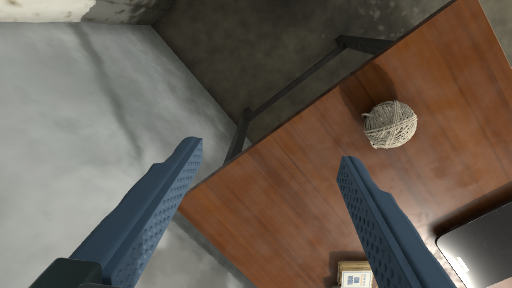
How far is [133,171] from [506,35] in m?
1.371

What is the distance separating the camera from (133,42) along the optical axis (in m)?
0.912

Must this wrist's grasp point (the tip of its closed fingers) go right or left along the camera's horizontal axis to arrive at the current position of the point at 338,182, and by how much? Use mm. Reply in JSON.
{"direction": "right", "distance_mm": 39}

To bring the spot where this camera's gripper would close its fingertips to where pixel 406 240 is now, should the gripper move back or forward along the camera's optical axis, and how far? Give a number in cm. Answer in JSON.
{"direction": "back", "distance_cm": 7.0}

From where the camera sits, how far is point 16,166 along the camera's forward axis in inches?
15.29

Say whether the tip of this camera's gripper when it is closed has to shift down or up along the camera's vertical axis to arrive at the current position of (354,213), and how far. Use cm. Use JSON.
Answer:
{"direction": "down", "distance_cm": 2.3}

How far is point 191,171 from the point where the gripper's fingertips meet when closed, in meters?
0.048

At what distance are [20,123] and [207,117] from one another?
2.126ft

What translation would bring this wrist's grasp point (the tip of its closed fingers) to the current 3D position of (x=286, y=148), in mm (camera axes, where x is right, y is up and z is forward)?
(45, 1, 328)

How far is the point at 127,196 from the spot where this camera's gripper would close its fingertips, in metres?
0.085

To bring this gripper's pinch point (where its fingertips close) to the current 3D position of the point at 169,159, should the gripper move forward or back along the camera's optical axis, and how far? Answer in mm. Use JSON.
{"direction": "back", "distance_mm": 33}

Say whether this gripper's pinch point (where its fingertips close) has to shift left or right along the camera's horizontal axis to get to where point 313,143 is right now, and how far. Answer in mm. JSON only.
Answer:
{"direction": "right", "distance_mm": 91}

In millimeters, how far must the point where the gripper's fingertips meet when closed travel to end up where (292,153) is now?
336

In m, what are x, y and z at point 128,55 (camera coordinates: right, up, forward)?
(-0.373, 0.259, 0.827)

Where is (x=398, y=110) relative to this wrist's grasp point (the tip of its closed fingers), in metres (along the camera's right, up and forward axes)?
(0.196, 0.057, 0.237)

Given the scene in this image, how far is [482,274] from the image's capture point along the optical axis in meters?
0.551

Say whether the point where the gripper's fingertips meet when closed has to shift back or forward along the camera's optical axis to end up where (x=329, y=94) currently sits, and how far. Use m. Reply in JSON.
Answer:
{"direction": "forward", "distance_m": 0.287}

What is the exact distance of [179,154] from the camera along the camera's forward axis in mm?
141

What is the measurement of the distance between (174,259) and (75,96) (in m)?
0.370

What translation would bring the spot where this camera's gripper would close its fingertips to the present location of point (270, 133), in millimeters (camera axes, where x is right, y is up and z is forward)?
(17, 27, 324)
